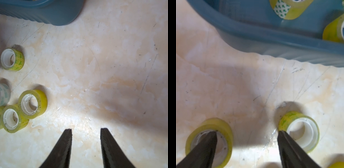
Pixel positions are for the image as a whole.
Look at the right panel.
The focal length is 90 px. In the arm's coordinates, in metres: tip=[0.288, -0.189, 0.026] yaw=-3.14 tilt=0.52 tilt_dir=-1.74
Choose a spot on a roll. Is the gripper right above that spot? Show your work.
Roll: at (225, 128)
Going straight down, the gripper lands at: (245, 129)
Error right in the picture ≈ -0.021 m
Error up in the picture ≈ 0.006 m
Picture right, in the arm's axes = (cos(yaw), sin(yaw)) = (cos(-3.14), sin(-3.14)) = (-1.000, -0.002)
Picture up, in the arm's axes = (-sin(yaw), cos(yaw)) = (0.002, -1.000)
Move = error right * picture right + error up * picture up = -0.021 * (-1.000, -0.002) + 0.006 * (0.002, -1.000) = (0.021, -0.006) m
New position = tip + move = (0.288, -0.189) + (0.021, -0.006) = (0.309, -0.195) m
Length of the move = sqrt(0.021^2 + (-0.006)^2) = 0.022 m
Lined up (within 0.02 m)? 0.022 >= 0.02, so no
